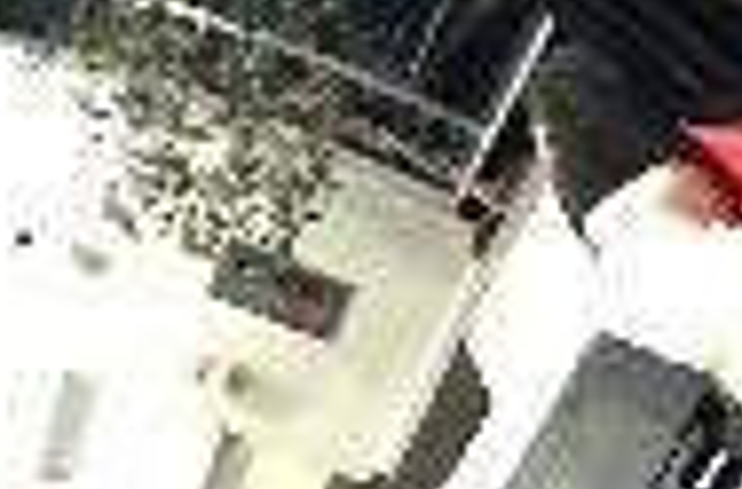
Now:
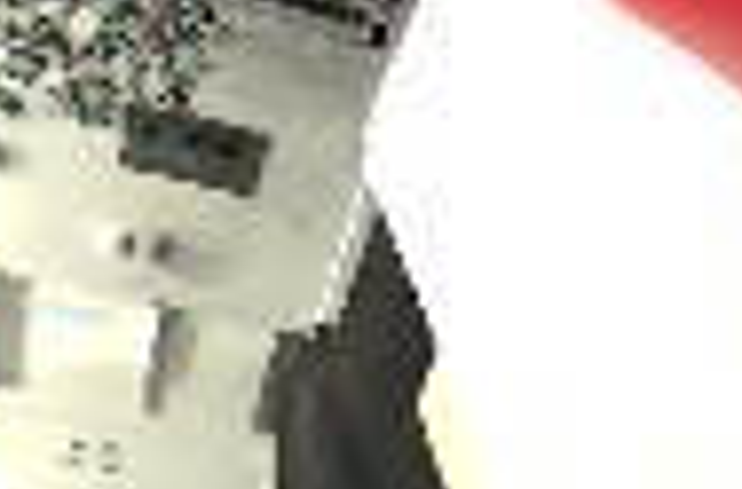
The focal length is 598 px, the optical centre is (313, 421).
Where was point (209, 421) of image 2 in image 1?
out of view
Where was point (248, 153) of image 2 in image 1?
[331, 301]
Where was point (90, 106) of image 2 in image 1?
[197, 236]
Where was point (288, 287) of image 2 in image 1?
[348, 432]
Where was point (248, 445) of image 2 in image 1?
out of view
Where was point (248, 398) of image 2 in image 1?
out of view
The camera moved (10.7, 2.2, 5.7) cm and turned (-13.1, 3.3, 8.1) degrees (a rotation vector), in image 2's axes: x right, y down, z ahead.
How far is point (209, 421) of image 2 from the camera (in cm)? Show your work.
In image 1: out of view, so can't triangulate
Depth by eye ≈ 433.8 cm
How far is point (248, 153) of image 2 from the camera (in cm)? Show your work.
In image 1: (331, 301)
Lens distortion: too large to triangulate
Depth by eye ≈ 289.4 cm
